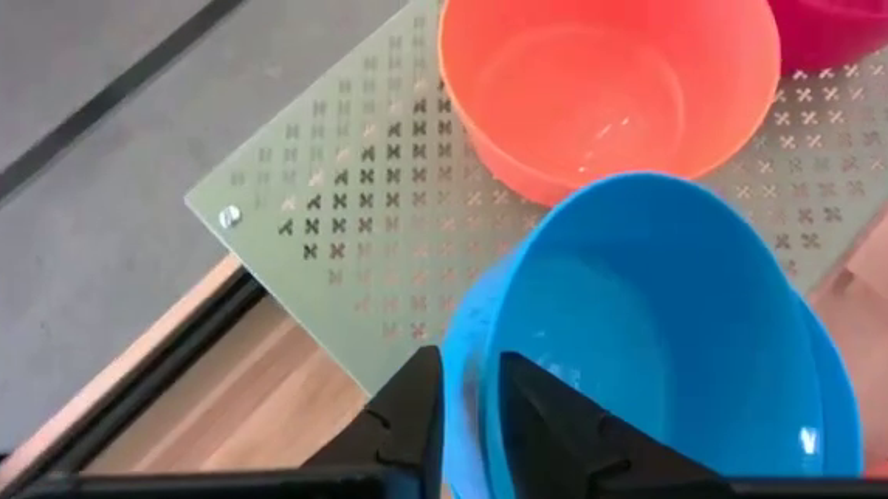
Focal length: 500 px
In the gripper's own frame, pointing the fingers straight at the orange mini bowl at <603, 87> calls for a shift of 67 mm to the right and 62 mm up.
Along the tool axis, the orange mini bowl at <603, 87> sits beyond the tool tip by 146 mm.
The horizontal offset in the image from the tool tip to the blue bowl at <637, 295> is 54 mm to the right.
